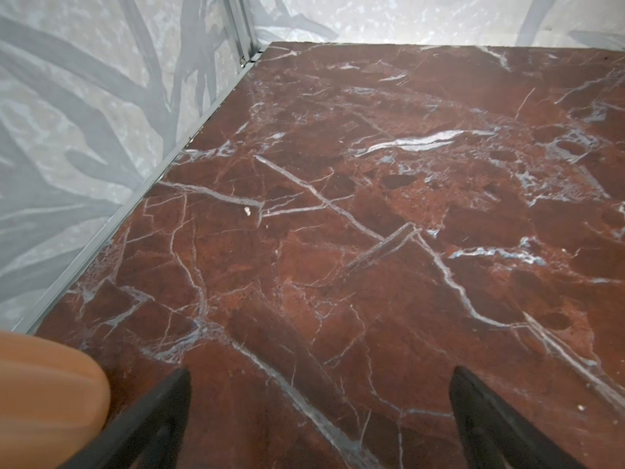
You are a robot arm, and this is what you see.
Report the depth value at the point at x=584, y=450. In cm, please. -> 11.0 centimeters
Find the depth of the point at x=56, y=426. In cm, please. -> 10.9 centimeters
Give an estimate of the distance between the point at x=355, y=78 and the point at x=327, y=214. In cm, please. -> 19.1 centimeters
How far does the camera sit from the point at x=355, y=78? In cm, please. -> 30.3 centimeters
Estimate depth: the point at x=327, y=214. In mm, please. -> 198 millimeters
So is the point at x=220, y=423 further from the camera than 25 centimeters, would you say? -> no
